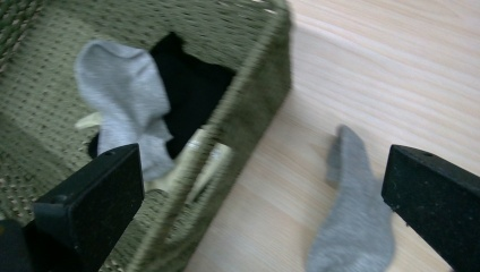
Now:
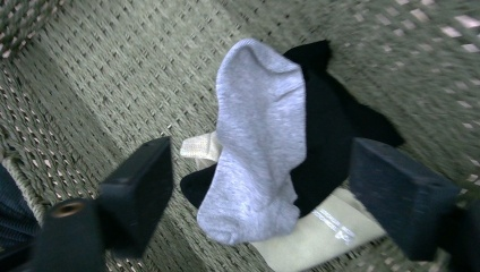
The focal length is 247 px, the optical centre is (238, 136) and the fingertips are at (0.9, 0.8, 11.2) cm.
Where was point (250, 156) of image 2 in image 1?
[115, 112]
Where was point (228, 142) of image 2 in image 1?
[97, 106]
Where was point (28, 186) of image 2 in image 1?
out of view
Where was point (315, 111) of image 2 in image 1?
[170, 76]
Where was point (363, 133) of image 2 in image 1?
[214, 83]
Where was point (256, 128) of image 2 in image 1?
[114, 91]
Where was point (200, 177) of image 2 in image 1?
[95, 139]
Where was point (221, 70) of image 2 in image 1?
[79, 61]
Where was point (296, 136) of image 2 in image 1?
[157, 95]
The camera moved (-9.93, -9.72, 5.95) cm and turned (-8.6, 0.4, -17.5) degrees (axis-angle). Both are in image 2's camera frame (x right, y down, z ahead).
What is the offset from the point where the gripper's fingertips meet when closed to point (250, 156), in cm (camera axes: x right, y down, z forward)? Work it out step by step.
Match in image 1: (115, 112)
Lens distortion: small
Corrected for the turn = (115, 112) rotated by (8.6, -0.4, 17.5) degrees = (127, 36)
Disparity in x = 127 - 250 = -123 px
Pixels from centre = 127 - 238 = -111 px
Depth = (focal length * move right - pixels from centre * move ahead) / disparity = (247 * (-9.93) - (-111) * 5.95) / (-123) = (-2452.71 - (-660.45)) / (-123) = -1792.26 / (-123) = 14.6 cm
Right of the camera = (x - centre x) * depth / focal length = (250 - 238) * 14.6 / 247 = 0.7 cm
Down from the camera = (y - centre y) * depth / focal length = (156 - 136) * 14.6 / 247 = 1.2 cm
From the fingertips = (right, down, depth) - fingertips = (0.7, 1.2, 14.6) - (0.9, 0.8, 11.2) = (-0.2, 0.4, 3.4) cm
If I closed now, would that point be between the fingertips? no
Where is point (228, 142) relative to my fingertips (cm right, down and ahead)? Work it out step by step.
Match in image 1: (97, 106)
Lens distortion: small
Corrected for the turn = (97, 106) rotated by (8.6, -0.4, 17.5) degrees = (111, 24)
Disparity in y = 24 - 142 = -118 px
Pixels from centre = 24 - 136 = -112 px
Depth = (focal length * move down - pixels from centre * move ahead) / disparity = (247 * (-9.72) - (-112) * 5.95) / (-118) = (-2400.84 - (-666.4)) / (-118) = -1734.44 / (-118) = 14.7 cm
Right of the camera = (x - centre x) * depth / focal length = (228 - 238) * 14.7 / 247 = -0.6 cm
Down from the camera = (y - centre y) * depth / focal length = (142 - 136) * 14.7 / 247 = 0.4 cm
From the fingertips = (right, down, depth) - fingertips = (-0.6, 0.4, 14.7) - (0.9, 0.8, 11.2) = (-1.5, -0.4, 3.5) cm
If I closed now, would that point be between the fingertips? no
